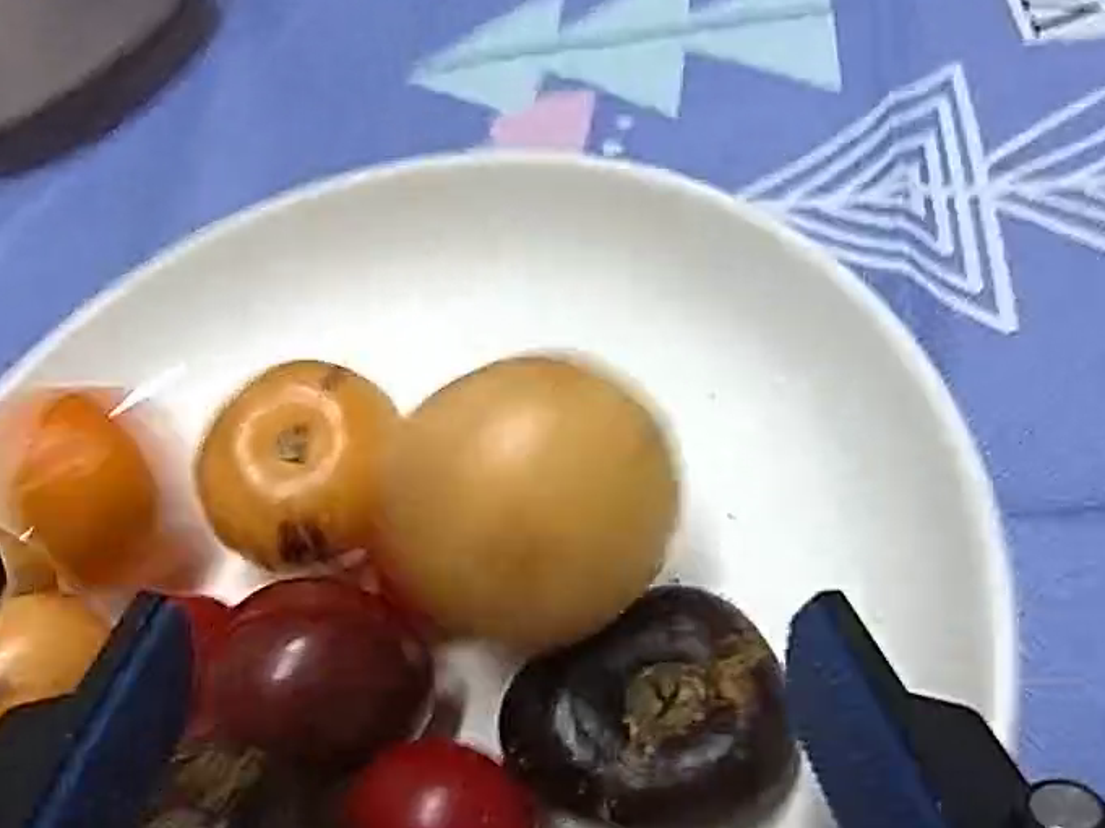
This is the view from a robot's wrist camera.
The range from the camera to the dark brown fruit at (657, 724) is 14.4 centimetres.
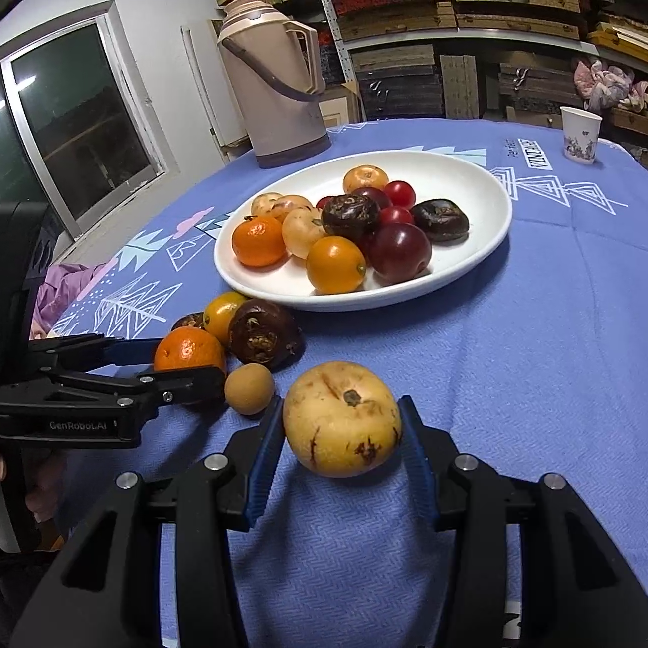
The range from the camera to the dark brown fruit at (265, 336) is 16.8 centimetres.
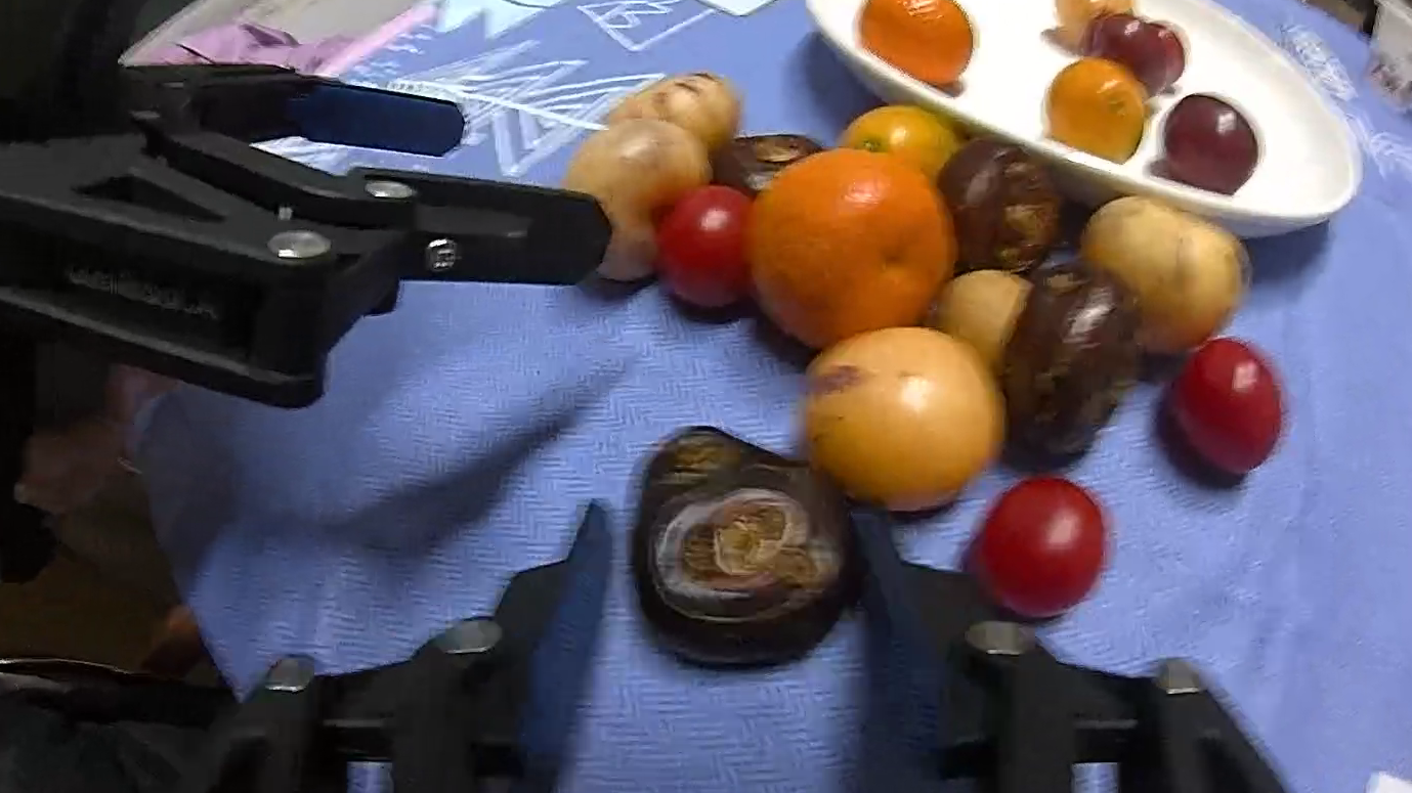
The range from the camera to the big orange at (851, 230) is 12.3 centimetres.
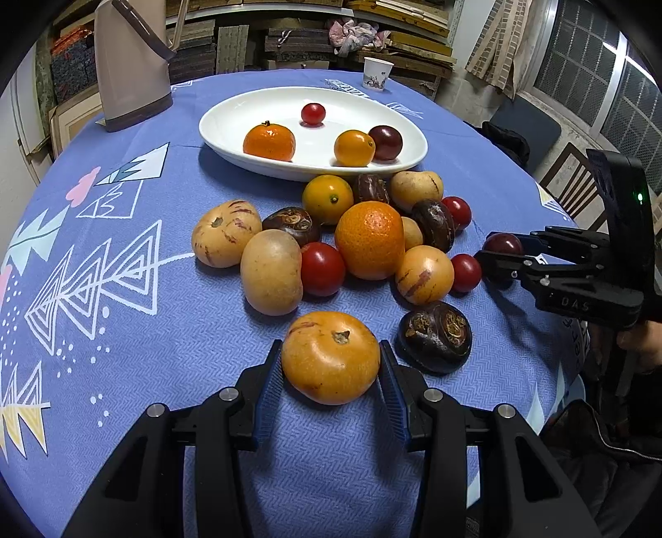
The range from the camera to the white plate at (224, 126) is 23.7 centimetres.
